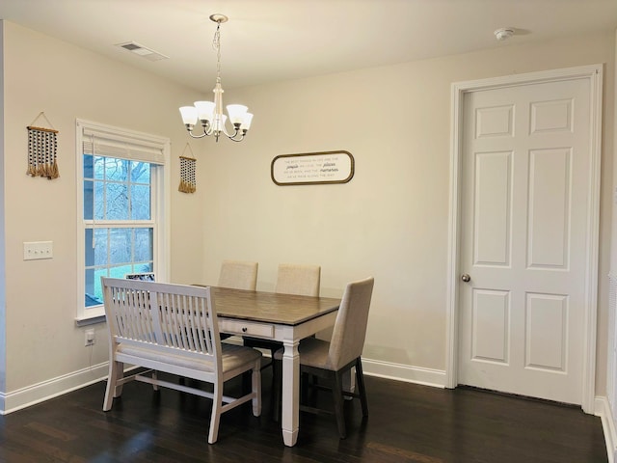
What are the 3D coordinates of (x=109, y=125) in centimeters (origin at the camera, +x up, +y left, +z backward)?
(84, 158, -359)

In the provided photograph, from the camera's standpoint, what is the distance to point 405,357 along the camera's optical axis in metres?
3.66

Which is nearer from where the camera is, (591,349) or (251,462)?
(251,462)

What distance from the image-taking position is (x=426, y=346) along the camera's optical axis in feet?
11.7

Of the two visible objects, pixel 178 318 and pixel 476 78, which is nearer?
pixel 178 318

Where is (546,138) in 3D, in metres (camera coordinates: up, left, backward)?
(0.66, -1.69, -3.21)

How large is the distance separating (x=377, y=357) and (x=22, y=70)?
3348mm

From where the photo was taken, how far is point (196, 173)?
14.7 feet

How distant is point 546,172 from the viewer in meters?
3.21

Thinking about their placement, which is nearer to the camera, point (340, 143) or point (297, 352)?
point (297, 352)

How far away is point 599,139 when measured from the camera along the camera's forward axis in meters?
3.00

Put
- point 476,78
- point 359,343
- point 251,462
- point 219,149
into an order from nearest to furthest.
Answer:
point 251,462 < point 359,343 < point 476,78 < point 219,149

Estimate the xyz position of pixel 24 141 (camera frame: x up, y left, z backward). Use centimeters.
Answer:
(60, 190, -303)

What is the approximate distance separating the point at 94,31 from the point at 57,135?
2.53 ft

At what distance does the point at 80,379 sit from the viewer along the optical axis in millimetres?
3424

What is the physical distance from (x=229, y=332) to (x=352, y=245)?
4.83ft

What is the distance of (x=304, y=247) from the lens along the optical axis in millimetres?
4074

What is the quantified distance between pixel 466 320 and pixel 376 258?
843mm

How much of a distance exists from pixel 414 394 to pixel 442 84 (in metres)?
2.36

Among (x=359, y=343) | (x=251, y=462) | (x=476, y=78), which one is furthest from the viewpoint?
(x=476, y=78)

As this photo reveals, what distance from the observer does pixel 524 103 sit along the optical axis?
327 centimetres

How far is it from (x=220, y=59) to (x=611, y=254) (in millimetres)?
3134

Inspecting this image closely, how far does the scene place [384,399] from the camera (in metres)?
3.24
